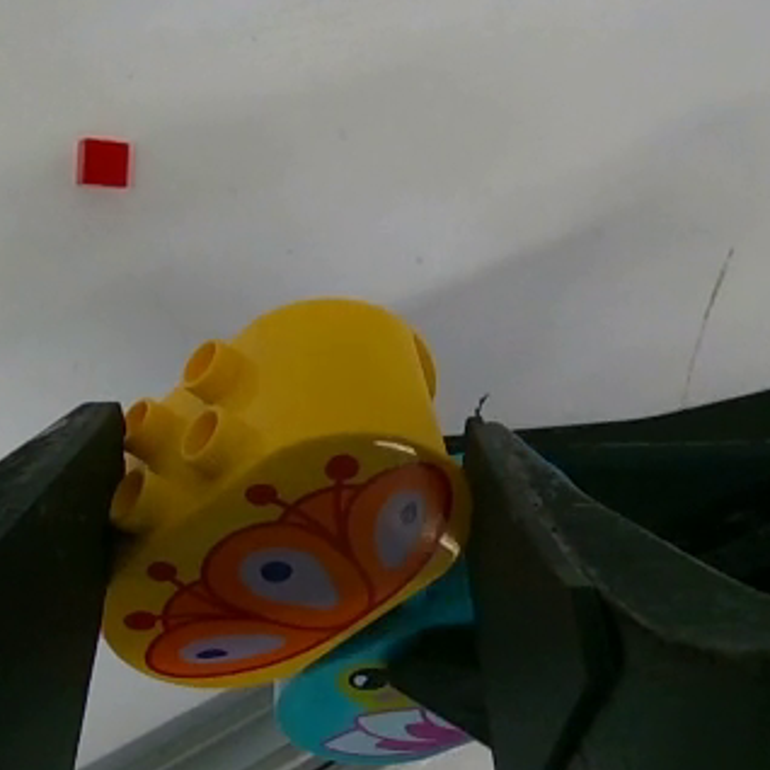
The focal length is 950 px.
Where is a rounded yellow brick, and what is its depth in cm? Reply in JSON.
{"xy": [279, 466], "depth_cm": 12.5}
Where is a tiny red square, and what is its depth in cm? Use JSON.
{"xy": [105, 163], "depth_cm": 33.1}
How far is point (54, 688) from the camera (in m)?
0.112
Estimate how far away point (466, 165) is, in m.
0.412
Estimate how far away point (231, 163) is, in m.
0.363
